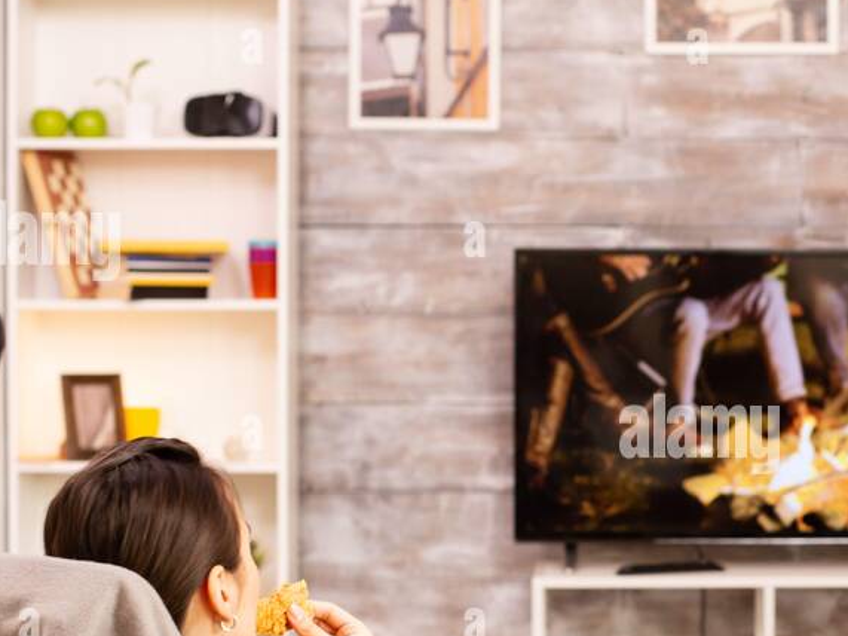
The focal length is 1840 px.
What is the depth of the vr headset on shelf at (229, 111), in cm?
470.7
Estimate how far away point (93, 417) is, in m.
4.777
